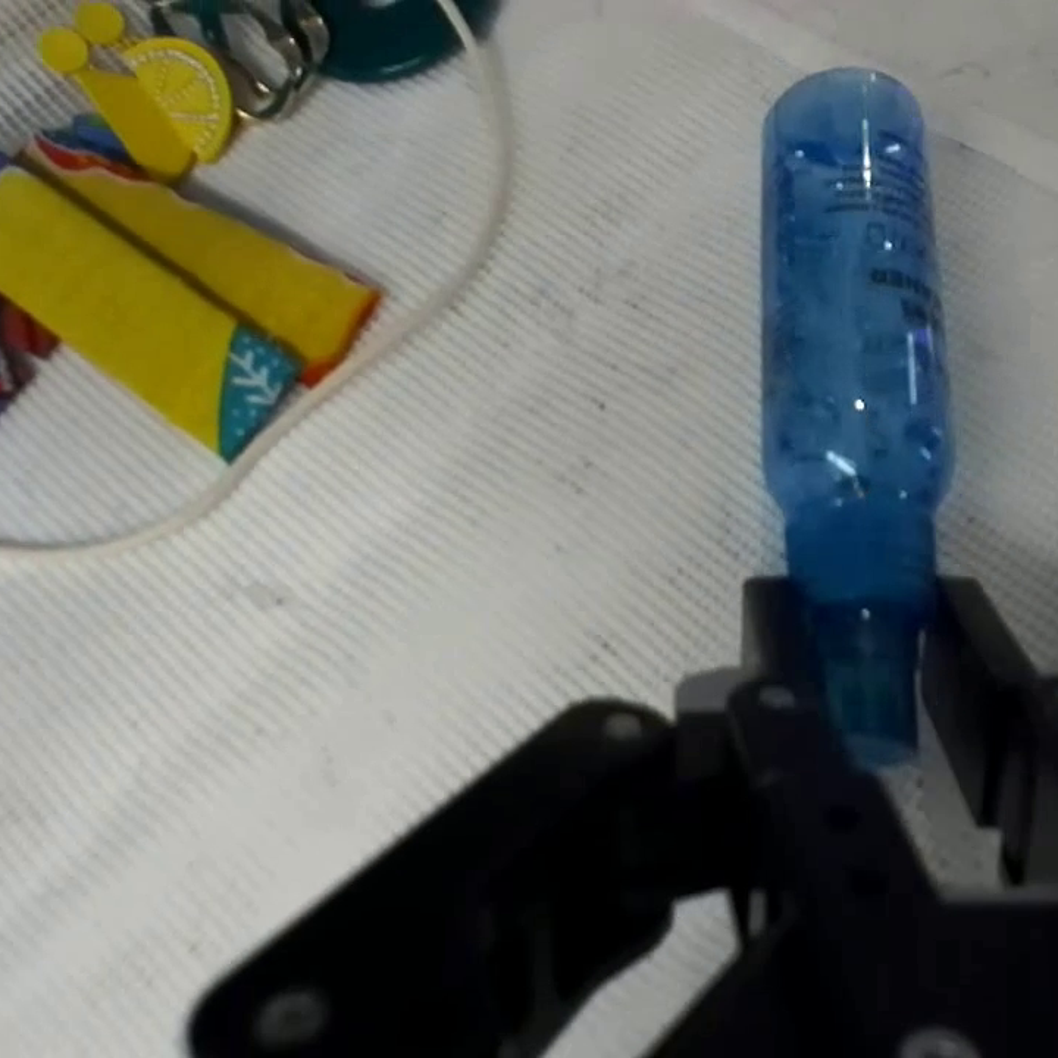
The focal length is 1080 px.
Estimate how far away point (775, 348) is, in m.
0.185
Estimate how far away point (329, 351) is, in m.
0.220
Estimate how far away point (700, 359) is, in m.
0.213
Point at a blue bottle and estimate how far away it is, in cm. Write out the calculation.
Location: (860, 450)
Edges: (763, 421), (946, 414)
Size in the image = √((946 - 763)² + (421 - 414)²) = 183 px
Actual size ≈ 3.0 cm
Distance from the camera = focal length × actual size / size in the image = 1080 × 3.0 / 183 = 17.7 cm
